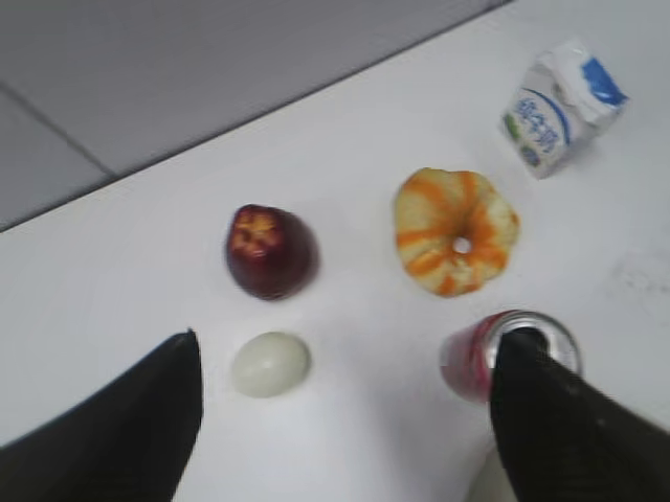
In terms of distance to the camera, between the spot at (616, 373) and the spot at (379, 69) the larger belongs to the spot at (379, 69).
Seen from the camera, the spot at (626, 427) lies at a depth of 3.2 inches.
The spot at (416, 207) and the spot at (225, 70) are 7.5 inches apart.
